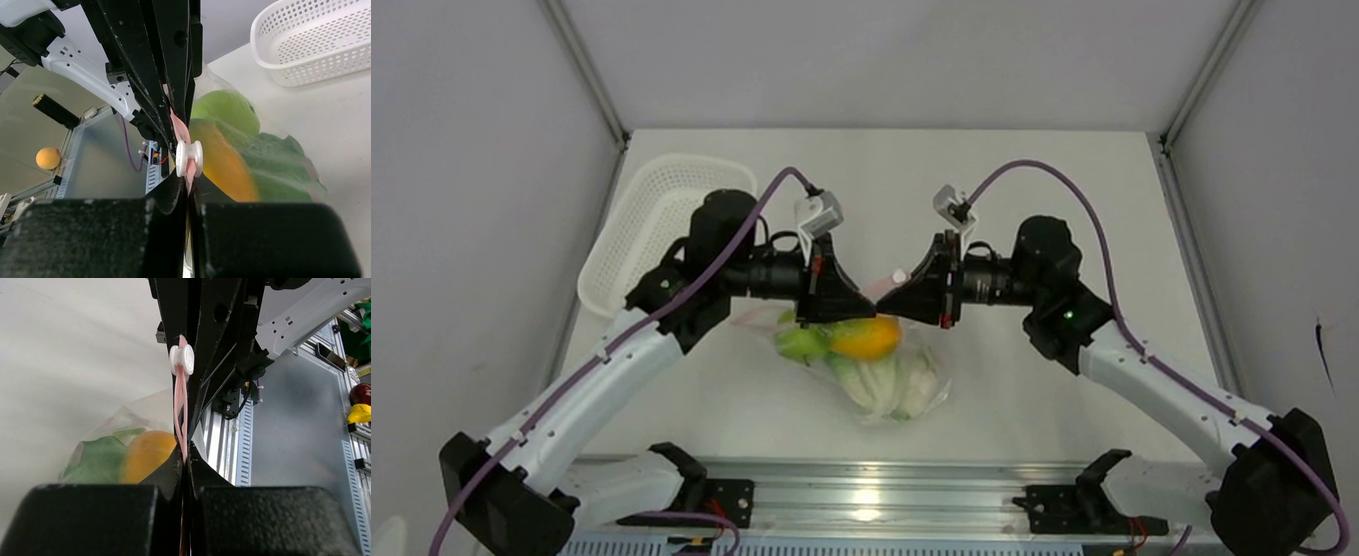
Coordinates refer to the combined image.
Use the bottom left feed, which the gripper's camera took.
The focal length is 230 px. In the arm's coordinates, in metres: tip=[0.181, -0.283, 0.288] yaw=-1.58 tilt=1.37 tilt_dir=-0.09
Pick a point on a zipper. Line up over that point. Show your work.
Zipper: at (180, 411)
Where the gripper would land: (122, 498)
Gap right in the image: about -0.010 m, after correcting for the viewing angle (in raw pixels, the point is right of the landing spot)
Gap up in the image: about 0.014 m
Image right, in the arm's axes = (cos(yaw), sin(yaw)) = (cos(-1.58), sin(-1.58)) = (-0.009, -1.000)
Image up, in the arm's axes = (-sin(yaw), cos(yaw)) = (1.000, -0.009)
Move = gap right * image right + gap up * image up = -0.010 * (-0.009, -1.000) + 0.014 * (1.000, -0.009) = (0.014, 0.010) m
Goal = tip + move = (0.181, -0.283) + (0.014, 0.010) = (0.195, -0.273) m
Length of the move = sqrt(0.014^2 + 0.010^2) = 0.017 m
Lined up to begin with (within 0.02 m)? 0.017 < 0.02, so yes
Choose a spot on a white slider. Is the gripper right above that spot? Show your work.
White slider: at (181, 359)
Where the gripper would land: (122, 498)
Gap right in the image: about -0.018 m, after correcting for the viewing angle (in raw pixels, the point is right of the landing spot)
Gap up in the image: about 0.035 m
Image right, in the arm's axes = (cos(yaw), sin(yaw)) = (cos(-1.58), sin(-1.58)) = (-0.009, -1.000)
Image up, in the arm's axes = (-sin(yaw), cos(yaw)) = (1.000, -0.009)
Move = gap right * image right + gap up * image up = -0.018 * (-0.009, -1.000) + 0.035 * (1.000, -0.009) = (0.035, 0.018) m
Goal = tip + move = (0.181, -0.283) + (0.035, 0.018) = (0.216, -0.265) m
Length of the move = sqrt(0.035^2 + 0.018^2) = 0.039 m
Lined up (within 0.02 m)? 0.039 >= 0.02, so no
